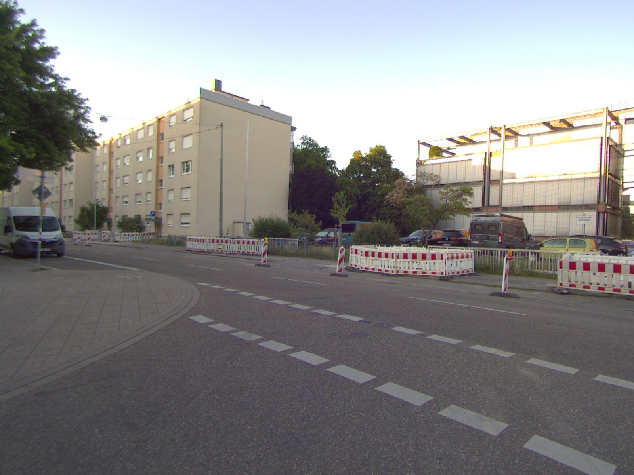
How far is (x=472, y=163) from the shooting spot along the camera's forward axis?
56.5 metres

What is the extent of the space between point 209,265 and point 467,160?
166ft

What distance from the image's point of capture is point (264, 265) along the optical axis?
17.7m

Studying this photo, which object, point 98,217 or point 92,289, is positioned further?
point 98,217

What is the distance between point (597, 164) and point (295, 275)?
157ft

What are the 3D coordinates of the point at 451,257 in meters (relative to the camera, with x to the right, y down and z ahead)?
(5.67, 0.80, 16.22)

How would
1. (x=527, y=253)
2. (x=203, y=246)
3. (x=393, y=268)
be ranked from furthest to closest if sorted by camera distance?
(x=203, y=246) > (x=527, y=253) > (x=393, y=268)

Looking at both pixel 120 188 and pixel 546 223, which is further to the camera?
pixel 120 188

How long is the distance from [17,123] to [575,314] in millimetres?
20293

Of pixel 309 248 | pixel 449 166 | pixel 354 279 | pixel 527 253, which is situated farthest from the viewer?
pixel 449 166

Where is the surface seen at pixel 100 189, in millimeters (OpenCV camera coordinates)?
(-34696, -7338, 64127)

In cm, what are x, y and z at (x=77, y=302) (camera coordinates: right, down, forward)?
(-435, 114, 726)

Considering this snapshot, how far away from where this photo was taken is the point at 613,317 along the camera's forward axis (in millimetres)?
7426

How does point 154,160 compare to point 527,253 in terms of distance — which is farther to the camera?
point 154,160

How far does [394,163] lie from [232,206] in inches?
1047

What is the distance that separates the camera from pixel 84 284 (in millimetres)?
9295

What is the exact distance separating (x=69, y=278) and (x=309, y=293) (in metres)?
6.27

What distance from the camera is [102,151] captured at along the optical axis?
64.0 meters

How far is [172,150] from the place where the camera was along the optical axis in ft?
149

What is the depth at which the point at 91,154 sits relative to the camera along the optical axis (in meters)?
68.0

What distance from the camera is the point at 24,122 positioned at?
17038 millimetres

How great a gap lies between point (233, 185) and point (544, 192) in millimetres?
39147

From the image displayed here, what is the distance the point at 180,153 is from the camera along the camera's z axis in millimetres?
43890
